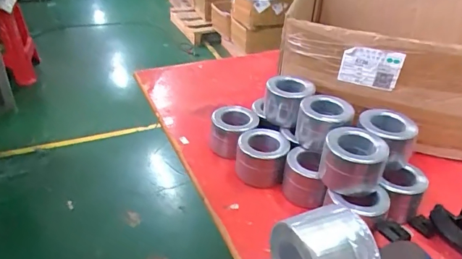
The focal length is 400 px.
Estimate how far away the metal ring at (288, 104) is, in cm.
59.0
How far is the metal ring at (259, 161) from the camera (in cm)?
55.8
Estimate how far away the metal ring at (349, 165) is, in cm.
47.6
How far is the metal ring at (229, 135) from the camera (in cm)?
60.9
